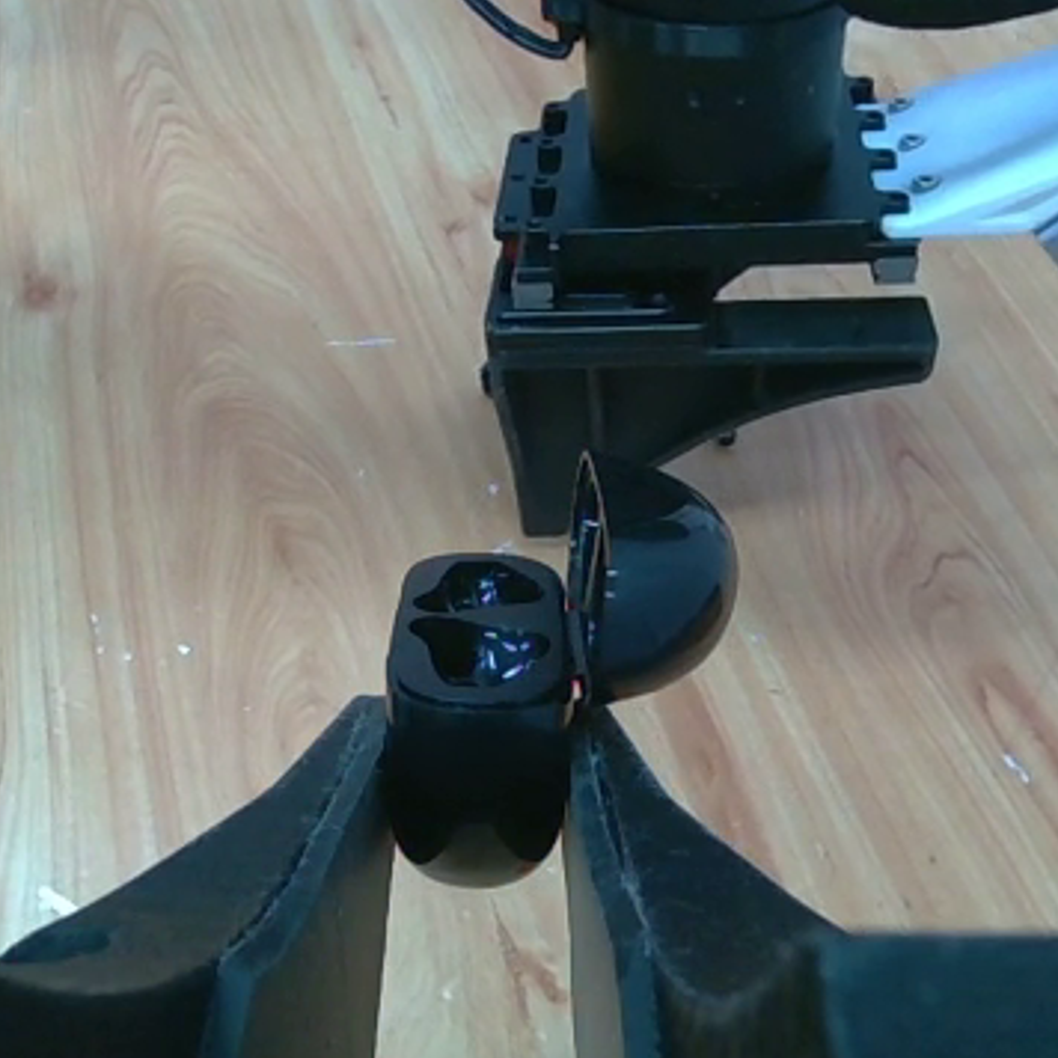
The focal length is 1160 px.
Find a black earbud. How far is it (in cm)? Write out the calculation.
Location: (503, 652)
Edge pixels: (391, 822), (667, 476)
Size in pixels = √((667 − 391)² + (822 − 476)²) = 443 px
True size ≈ 5.1 cm
Depth = focal length × true size ÷ size in pixels = 1160 × 5.1 ÷ 443 = 13.4 cm
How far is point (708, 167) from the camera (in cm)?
24.8
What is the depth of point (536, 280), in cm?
25.5
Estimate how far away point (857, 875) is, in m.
0.299
